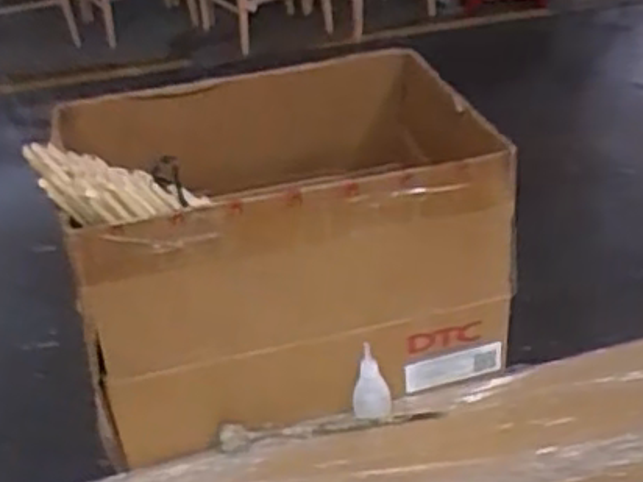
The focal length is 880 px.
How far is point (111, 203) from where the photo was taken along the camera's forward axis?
2.350 ft

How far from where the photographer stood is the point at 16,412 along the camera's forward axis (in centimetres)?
209.1

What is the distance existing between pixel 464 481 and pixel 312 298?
0.667ft

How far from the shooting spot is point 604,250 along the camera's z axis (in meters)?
2.45

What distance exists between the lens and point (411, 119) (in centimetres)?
101.1

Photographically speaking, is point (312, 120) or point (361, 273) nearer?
point (361, 273)

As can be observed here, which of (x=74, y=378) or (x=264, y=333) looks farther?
(x=74, y=378)

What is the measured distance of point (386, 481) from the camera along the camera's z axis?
2.524 ft

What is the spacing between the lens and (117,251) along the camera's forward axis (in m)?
0.71

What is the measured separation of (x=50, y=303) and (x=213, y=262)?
1833mm

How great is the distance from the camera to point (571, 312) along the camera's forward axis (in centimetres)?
224.9

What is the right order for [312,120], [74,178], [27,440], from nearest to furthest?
[74,178] < [312,120] < [27,440]

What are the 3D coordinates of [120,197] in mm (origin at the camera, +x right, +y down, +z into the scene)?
(-166, -36, 725)

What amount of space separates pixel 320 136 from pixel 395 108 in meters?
0.12

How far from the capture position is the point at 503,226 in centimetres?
80.2

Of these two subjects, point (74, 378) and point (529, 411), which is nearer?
point (529, 411)

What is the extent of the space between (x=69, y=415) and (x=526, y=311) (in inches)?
45.65

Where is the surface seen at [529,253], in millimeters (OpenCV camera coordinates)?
(562, 34, 2396)

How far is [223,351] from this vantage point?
0.78m

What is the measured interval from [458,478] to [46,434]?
1492mm

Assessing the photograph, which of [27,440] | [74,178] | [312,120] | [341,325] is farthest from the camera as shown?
[27,440]

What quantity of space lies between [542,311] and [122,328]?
1.69 m

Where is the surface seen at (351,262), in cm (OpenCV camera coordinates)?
(2.7, 1.9, 77.5)
